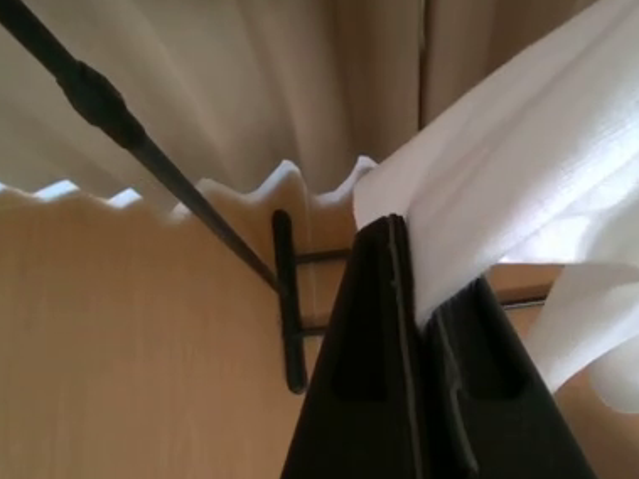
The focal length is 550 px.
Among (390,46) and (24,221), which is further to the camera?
(24,221)

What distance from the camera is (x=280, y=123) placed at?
1.049 metres

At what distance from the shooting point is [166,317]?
1.256 metres

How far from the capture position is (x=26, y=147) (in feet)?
3.632

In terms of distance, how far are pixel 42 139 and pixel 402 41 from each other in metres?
0.694

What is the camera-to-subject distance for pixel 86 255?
134.2 centimetres

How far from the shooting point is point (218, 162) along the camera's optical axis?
3.805ft

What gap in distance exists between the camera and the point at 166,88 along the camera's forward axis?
0.908 meters

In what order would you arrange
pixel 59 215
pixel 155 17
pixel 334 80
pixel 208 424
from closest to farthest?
pixel 155 17
pixel 334 80
pixel 208 424
pixel 59 215

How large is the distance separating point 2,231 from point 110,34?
0.816 m

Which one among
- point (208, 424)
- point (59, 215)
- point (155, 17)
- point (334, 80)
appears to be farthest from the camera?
point (59, 215)

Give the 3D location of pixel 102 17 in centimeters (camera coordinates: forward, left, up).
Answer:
(76.0, 28.4, 29.3)

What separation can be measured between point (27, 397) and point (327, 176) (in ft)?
2.665

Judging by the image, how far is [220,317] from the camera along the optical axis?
4.057ft

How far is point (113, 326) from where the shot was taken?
1269 millimetres

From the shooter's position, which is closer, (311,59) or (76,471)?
(311,59)

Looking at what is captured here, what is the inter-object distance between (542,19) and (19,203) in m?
1.253

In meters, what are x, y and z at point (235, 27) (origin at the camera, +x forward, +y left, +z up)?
(0.800, 0.116, 0.300)

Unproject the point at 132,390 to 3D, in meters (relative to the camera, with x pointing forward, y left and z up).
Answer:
(1.206, 0.398, -0.325)

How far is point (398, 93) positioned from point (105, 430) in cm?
91.0

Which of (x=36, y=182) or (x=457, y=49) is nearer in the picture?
(x=457, y=49)

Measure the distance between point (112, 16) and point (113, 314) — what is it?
727 mm

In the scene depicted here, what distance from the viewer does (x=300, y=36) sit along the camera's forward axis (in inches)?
31.84
